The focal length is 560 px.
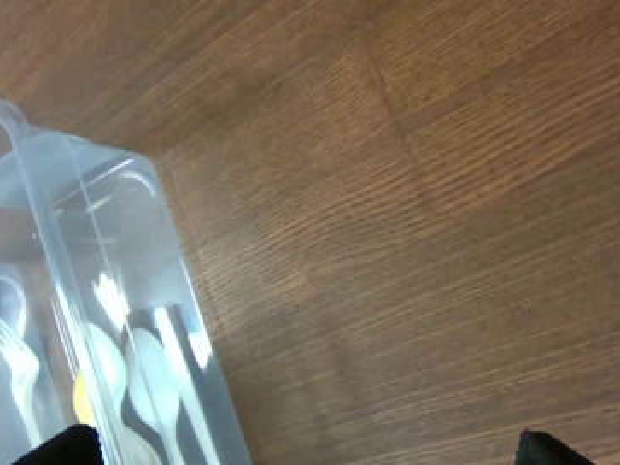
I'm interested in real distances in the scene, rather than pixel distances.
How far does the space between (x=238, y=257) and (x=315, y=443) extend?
107 millimetres

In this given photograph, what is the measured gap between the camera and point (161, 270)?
12.82 inches

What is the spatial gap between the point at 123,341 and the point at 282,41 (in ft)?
0.630

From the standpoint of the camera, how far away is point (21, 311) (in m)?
0.374

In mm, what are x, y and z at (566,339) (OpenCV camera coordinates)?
(110, 46, 237)

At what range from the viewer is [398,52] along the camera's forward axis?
0.266 m

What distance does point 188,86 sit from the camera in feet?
1.044

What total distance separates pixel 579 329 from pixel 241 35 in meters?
0.223

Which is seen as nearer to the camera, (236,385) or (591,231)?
(591,231)

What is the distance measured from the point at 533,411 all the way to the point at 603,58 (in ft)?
0.501

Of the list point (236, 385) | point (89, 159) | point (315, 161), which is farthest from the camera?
point (89, 159)

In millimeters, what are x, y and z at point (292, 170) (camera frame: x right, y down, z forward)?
(-9, -32, 291)

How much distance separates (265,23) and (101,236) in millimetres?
161

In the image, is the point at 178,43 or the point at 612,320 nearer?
the point at 612,320

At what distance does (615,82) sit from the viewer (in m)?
0.229

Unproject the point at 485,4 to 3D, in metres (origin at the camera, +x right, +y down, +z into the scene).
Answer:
(0.078, -0.102, 0.250)

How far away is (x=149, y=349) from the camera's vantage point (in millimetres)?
320

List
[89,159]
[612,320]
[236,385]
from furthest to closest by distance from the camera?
[89,159], [236,385], [612,320]

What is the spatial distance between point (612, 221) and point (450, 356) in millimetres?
91

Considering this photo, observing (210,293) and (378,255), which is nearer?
(378,255)

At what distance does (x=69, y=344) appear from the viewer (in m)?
0.356

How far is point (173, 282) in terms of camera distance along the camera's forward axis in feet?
1.056

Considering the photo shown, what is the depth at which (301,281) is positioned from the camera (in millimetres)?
290
